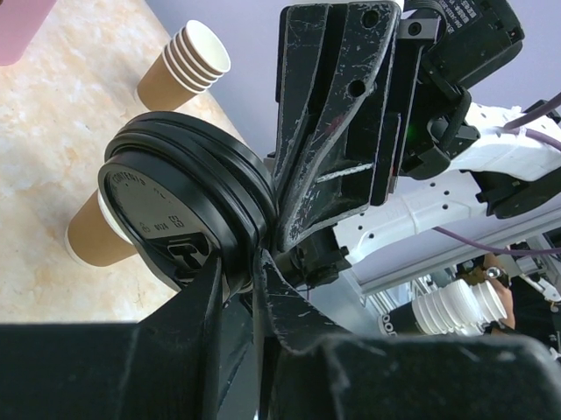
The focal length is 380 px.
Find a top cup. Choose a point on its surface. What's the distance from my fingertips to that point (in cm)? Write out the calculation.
Where the fingertips would meet: at (238, 259), depth ≈ 14.9 cm
Top cup: at (208, 50), depth ≈ 54.1 cm
Forward = object depth − fingertip depth = 54.1 − 14.9 = 39.2 cm
Right of the fingertips ≈ -4.3 cm
Down from the fingertips ≈ -24.9 cm
Distance = √(forward² + right² + down²) = √(39.2² + (-4.3)² + (-24.9)²) = 46.6 cm
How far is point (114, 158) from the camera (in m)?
0.142
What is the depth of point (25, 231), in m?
0.370
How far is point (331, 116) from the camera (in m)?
0.169
